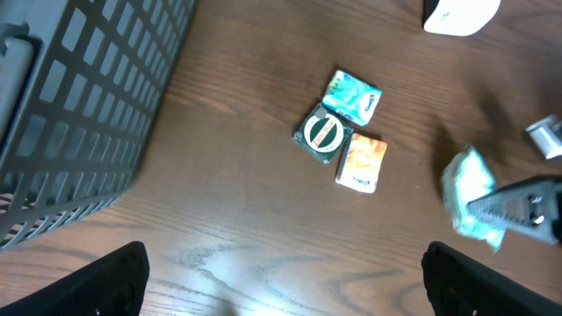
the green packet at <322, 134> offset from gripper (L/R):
Right: 0.055 metres.
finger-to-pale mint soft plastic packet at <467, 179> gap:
0.336 metres.
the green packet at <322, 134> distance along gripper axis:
0.303 metres.
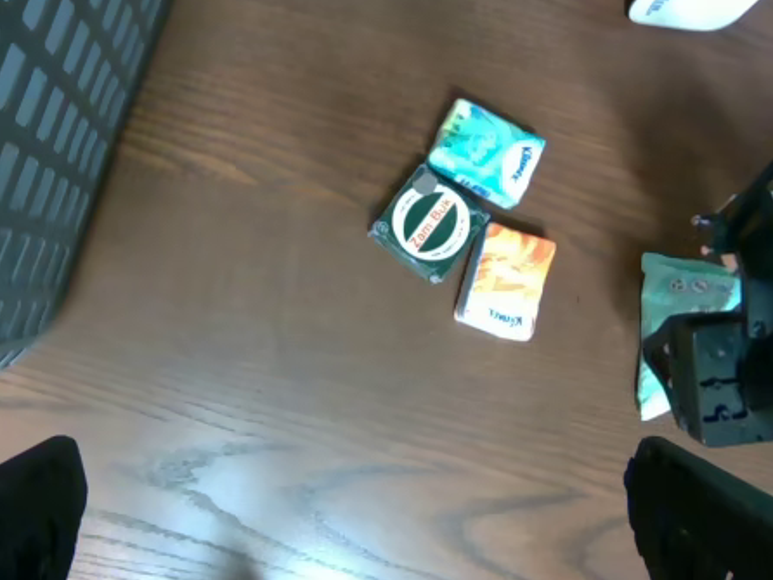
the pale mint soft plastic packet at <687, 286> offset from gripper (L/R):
Right: 0.257 metres.
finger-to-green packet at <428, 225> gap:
0.317 metres.
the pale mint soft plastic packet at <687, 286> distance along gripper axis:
0.309 metres.
